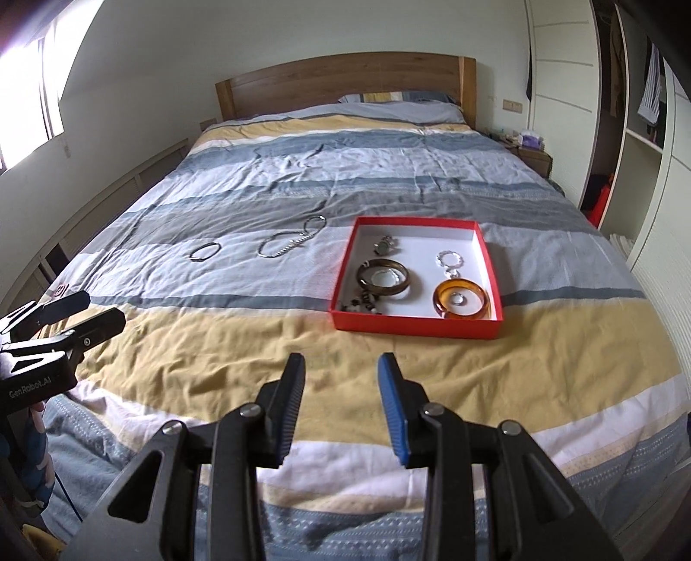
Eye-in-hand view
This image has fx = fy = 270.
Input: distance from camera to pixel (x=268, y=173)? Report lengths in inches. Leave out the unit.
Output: 30.9
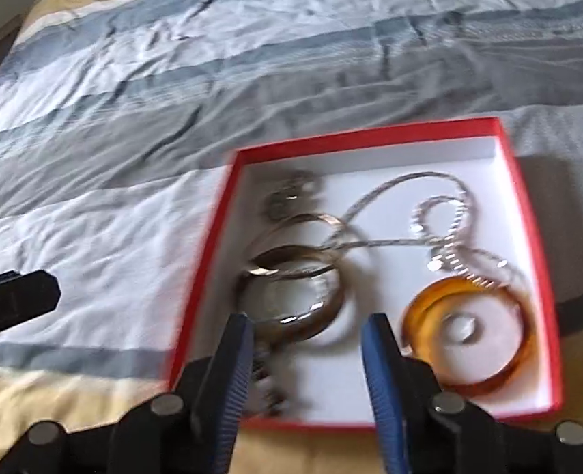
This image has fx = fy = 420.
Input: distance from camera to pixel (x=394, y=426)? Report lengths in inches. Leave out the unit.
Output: 3.1
